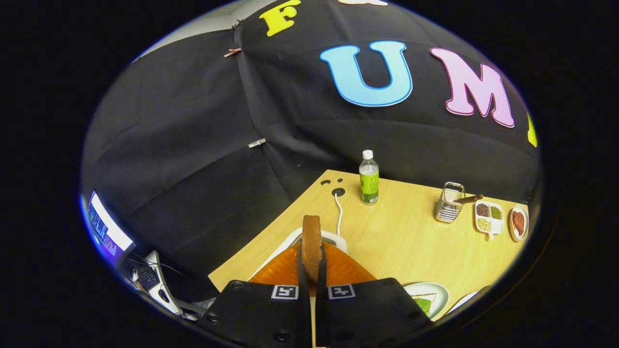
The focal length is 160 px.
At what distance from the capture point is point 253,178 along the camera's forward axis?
844 millimetres

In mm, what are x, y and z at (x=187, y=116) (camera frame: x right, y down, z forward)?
(-579, -336, 489)

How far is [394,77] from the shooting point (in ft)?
1.265

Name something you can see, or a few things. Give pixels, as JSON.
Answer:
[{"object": "orange toaster", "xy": [348, 268]}, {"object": "white cord", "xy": [340, 221]}, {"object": "pale plate", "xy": [437, 290]}, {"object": "wire holder", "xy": [449, 202]}, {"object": "monitor", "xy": [106, 232]}, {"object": "water bottle", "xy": [369, 177]}]

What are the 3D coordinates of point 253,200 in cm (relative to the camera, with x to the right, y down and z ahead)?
(-35.0, 13.1, 85.7)

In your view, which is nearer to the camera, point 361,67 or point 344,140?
point 361,67

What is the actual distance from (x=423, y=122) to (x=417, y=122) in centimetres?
2.8

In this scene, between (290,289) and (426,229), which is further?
(426,229)

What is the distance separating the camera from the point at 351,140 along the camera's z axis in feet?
2.224

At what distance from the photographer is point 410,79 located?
1.174 ft

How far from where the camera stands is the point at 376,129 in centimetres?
57.9

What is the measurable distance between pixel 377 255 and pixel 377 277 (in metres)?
0.074

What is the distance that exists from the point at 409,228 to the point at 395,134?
15.90 inches

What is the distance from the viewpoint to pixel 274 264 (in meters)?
0.097

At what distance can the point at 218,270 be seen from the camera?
38.4 cm

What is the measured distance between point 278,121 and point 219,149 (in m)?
0.355

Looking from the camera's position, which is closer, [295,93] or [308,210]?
[308,210]

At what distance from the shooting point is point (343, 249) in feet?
0.811
